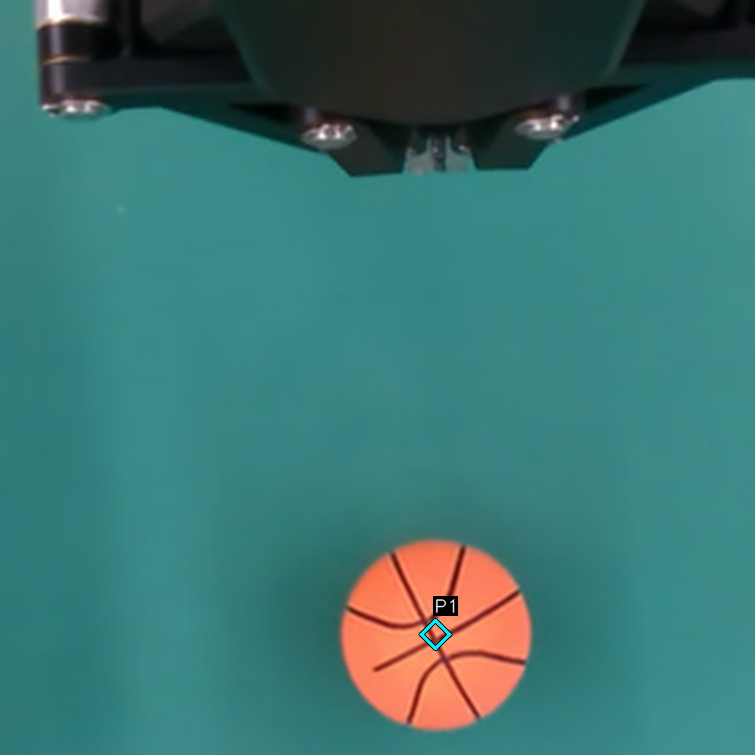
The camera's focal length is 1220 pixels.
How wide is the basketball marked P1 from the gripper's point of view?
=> 6.0 centimeters
